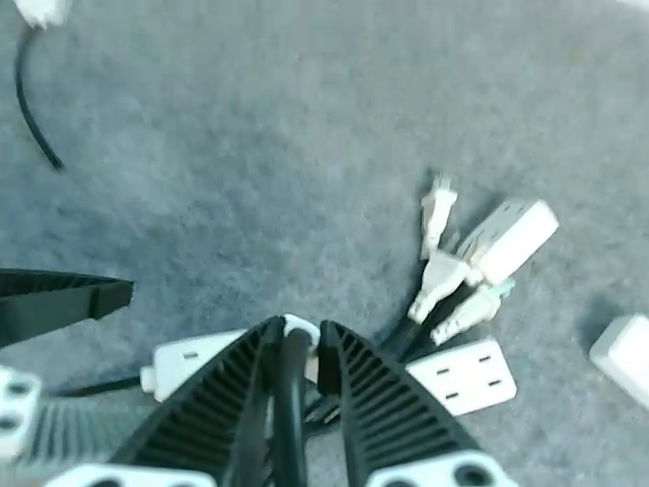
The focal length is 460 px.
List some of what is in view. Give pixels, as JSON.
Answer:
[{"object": "black cord", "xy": [289, 396]}]

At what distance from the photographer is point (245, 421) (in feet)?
0.299

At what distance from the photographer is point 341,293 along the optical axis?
263 millimetres

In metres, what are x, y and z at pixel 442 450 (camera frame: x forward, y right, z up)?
(0.081, 0.019, -0.037)

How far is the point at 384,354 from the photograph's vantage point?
11.2 centimetres

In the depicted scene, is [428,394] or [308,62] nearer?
[428,394]

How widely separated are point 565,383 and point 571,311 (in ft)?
0.132

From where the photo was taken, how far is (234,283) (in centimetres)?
26.6

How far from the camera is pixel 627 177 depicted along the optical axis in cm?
29.2

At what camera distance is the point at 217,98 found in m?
0.320

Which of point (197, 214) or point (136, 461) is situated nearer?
point (136, 461)

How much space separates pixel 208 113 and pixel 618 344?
283 millimetres

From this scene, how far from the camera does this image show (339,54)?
33.4 cm

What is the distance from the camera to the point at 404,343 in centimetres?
24.8

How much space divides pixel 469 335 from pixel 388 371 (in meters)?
0.162

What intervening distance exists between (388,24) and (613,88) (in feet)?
0.543

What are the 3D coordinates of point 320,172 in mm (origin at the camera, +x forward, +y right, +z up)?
(295, -9, 46)

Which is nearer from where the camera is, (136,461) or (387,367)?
(136,461)
